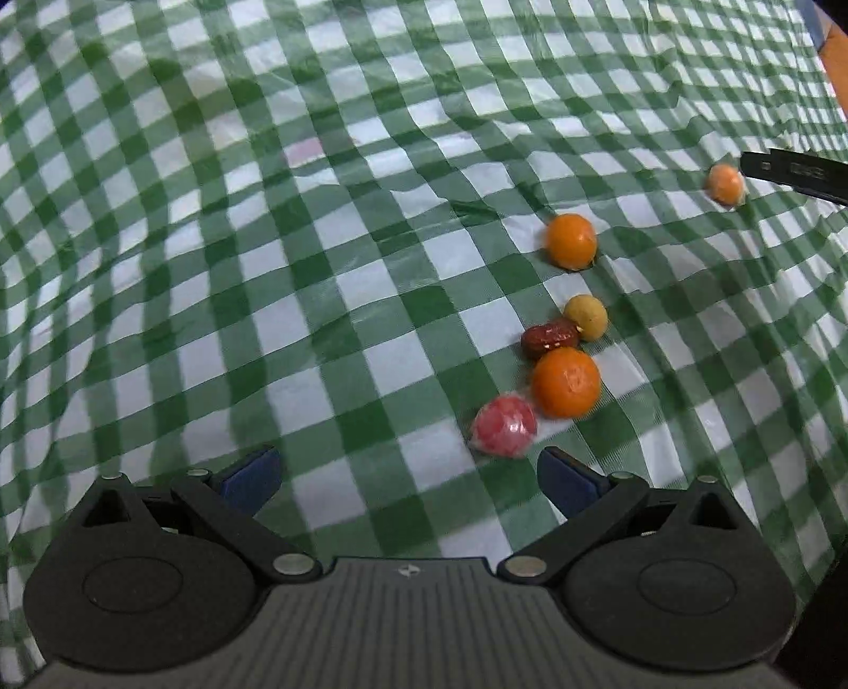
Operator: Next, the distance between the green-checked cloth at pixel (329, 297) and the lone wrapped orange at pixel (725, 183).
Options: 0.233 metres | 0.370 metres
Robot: 0.370 metres
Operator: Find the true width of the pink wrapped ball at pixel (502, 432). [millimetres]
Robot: 31 millimetres
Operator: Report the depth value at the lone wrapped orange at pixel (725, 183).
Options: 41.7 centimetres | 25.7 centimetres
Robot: 25.7 centimetres
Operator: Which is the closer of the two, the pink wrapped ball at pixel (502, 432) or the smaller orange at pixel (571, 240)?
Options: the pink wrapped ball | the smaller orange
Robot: the pink wrapped ball
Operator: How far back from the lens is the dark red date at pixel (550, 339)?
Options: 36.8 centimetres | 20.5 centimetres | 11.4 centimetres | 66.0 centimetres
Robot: 20.5 centimetres
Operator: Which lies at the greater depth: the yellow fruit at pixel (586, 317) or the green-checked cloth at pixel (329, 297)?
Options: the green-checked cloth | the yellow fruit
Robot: the green-checked cloth
